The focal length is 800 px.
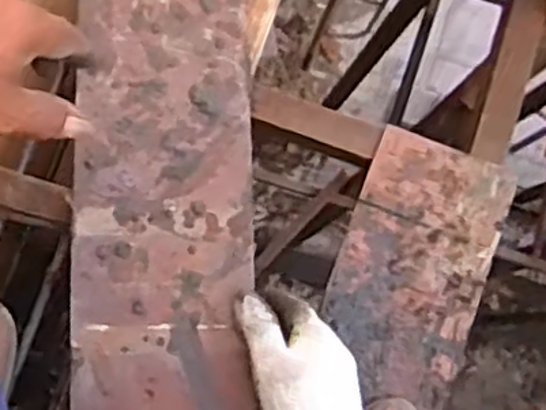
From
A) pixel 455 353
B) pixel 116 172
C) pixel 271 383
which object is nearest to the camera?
pixel 271 383

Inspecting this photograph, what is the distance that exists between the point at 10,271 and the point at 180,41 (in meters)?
0.344

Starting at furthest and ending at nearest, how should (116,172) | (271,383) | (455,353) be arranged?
(455,353) > (116,172) > (271,383)

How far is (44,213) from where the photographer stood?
0.671 m

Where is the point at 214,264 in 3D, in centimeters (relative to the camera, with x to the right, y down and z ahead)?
(-4.8, 4.8, 64.3)

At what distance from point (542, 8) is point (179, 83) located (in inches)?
29.15

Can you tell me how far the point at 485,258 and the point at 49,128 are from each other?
83.5cm

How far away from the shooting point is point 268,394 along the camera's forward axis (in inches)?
23.05

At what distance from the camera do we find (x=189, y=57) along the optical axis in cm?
67.2

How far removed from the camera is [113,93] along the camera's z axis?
0.659 m

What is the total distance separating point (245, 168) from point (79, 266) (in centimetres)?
15.8

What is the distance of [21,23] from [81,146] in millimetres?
278

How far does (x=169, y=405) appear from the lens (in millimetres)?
624

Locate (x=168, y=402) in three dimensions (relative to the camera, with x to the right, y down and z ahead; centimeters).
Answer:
(-8.3, 15.5, 62.5)

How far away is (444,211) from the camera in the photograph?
115.1 centimetres

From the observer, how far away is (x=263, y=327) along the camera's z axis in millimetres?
608

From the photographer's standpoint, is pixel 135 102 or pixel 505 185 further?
pixel 505 185

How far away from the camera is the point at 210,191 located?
65.3 cm

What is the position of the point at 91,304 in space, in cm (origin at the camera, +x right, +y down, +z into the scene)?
(-14.5, 8.0, 62.9)

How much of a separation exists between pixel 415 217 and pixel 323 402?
23.60 inches

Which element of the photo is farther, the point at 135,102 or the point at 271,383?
the point at 135,102

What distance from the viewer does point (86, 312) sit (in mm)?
628

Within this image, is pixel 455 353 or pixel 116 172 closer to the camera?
pixel 116 172
